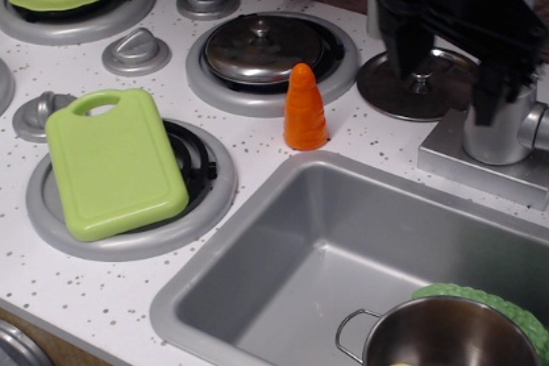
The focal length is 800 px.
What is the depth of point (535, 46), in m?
0.36
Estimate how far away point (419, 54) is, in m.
0.44
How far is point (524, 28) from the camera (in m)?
0.36
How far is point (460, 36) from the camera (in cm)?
39.0
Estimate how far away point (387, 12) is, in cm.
40.4
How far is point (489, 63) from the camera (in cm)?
37.3
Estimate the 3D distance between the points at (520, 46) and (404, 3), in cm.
6.8
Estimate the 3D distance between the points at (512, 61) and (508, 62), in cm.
0.3
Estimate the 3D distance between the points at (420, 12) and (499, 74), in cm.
5.8
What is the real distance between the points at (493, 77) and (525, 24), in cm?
2.8
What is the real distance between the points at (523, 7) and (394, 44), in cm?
7.8
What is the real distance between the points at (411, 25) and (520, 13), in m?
0.07
